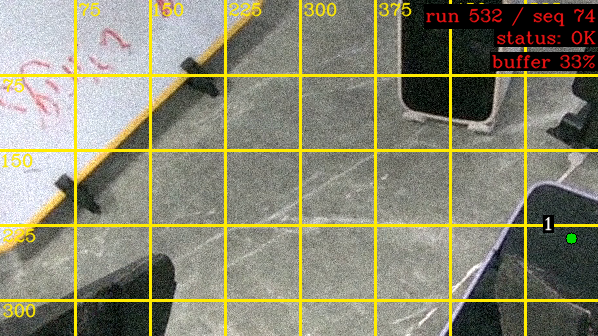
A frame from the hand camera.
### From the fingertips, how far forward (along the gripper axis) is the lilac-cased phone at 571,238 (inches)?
The forward distance from the fingertips along the gripper's axis to the lilac-cased phone at 571,238 is 5 inches.

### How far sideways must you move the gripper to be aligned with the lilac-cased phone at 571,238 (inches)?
In the left-right direction, the lilac-cased phone at 571,238 is displaced from the claw by 5 inches right.

